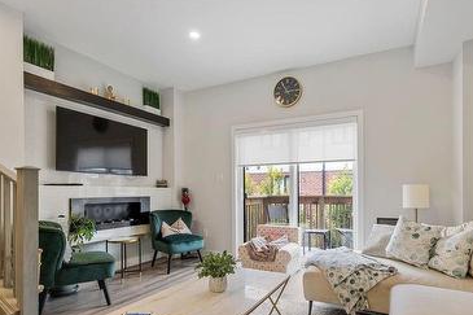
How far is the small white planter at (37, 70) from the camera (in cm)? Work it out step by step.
Edges: (23, 66), (55, 76)
Actual size ≈ 38.0 cm
Size in pixels = √((55 - 23)² + (76 - 66)²) = 34 px
Focal length ≈ 280 px
Distance from the camera = focal length · actual size / size in pixels = 280 · 38.0 / 34 = 312.9 cm
